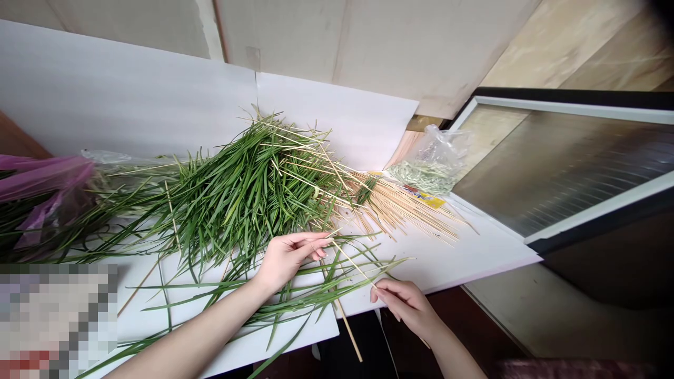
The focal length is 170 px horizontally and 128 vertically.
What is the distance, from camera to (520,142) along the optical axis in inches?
21.01

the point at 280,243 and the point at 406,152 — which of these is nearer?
the point at 280,243

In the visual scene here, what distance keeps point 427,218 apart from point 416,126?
1.579 feet

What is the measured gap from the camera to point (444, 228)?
47.9cm

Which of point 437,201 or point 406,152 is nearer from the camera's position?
point 437,201

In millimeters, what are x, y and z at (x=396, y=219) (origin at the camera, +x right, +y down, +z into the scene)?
(189, 104, 481)

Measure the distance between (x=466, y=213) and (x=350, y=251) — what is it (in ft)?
1.54

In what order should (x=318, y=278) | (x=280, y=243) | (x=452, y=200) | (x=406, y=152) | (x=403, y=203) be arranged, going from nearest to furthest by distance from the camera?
(x=280, y=243)
(x=318, y=278)
(x=403, y=203)
(x=452, y=200)
(x=406, y=152)

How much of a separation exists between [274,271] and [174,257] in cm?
20.7

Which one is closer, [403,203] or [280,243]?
[280,243]

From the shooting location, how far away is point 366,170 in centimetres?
75.8

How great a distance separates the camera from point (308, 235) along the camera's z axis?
0.888ft

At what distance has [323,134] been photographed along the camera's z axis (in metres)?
0.47

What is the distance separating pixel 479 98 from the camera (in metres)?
0.55

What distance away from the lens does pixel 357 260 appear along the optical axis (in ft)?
1.13

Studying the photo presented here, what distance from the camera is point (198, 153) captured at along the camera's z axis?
0.46m

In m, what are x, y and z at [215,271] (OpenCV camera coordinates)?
(-0.194, 0.177, 0.283)

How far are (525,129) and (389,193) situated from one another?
17.85 inches

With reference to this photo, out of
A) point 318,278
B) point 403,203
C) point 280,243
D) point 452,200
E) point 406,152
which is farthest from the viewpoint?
point 406,152

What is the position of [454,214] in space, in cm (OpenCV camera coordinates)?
(40.3, 9.6, 54.5)

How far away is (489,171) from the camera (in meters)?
0.63

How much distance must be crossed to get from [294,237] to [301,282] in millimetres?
114

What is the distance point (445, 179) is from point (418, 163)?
137 millimetres
